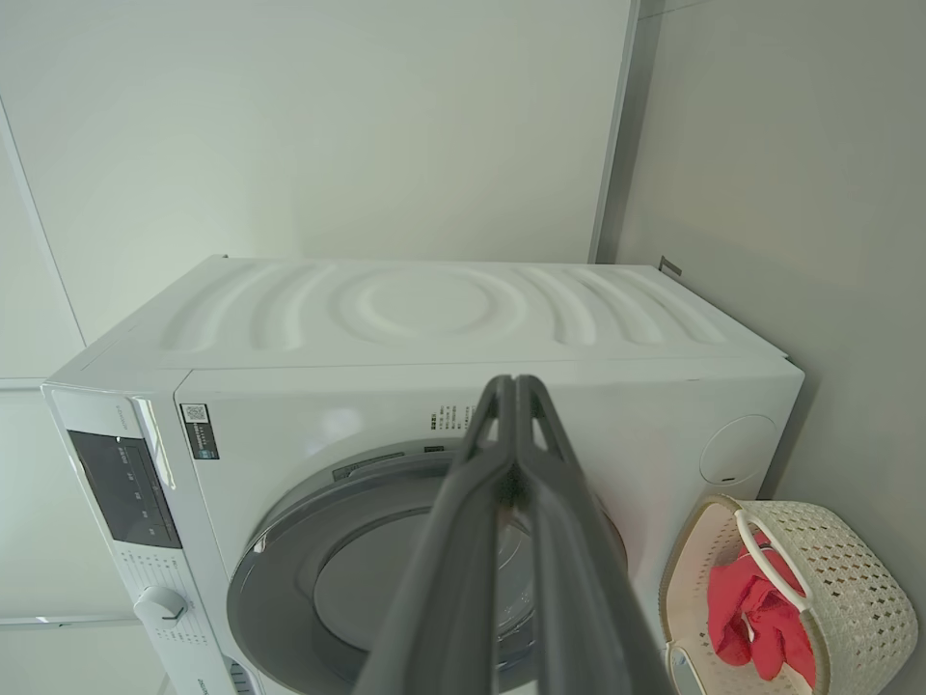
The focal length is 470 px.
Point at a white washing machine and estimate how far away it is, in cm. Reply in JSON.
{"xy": [264, 406], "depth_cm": 46.4}
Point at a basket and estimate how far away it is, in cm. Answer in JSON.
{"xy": [857, 614], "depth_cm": 38.8}
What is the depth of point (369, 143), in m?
0.887
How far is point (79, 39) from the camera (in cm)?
74.1
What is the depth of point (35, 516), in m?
1.066
